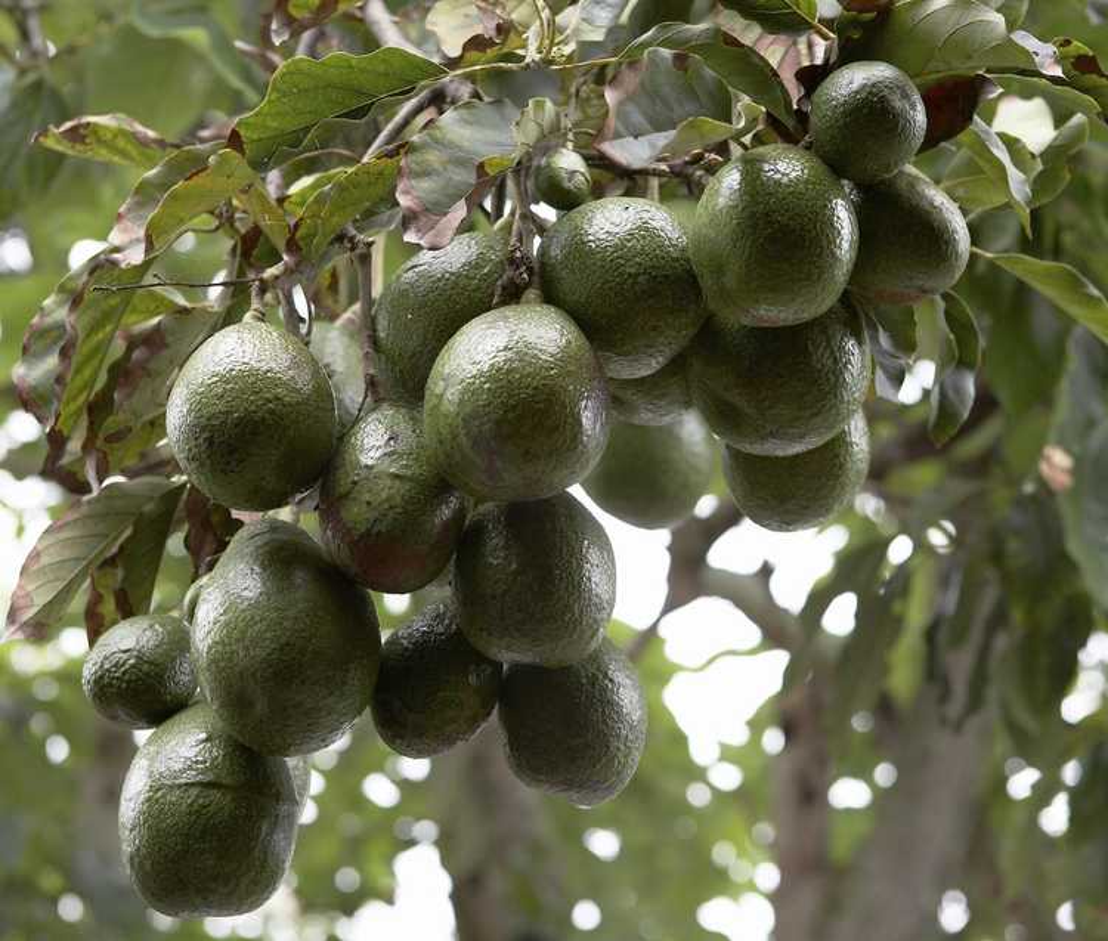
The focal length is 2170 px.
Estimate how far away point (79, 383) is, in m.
1.078
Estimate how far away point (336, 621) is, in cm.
98.8
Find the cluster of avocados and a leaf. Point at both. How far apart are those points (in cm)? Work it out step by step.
Cluster of avocados: pixel (504, 482), depth ≈ 94.3 cm
Leaf: pixel (324, 95), depth ≈ 106.9 cm
Difference across the image ≈ 21.1 cm
Depth difference = 106.9 − 94.3 = 12.6 cm
Straight-line distance = √(difference across the image² + depth difference²) = √(21.1² + 12.6²) = 24.6 cm
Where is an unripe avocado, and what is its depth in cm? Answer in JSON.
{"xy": [284, 643], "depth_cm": 97.1}
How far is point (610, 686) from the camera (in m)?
1.048
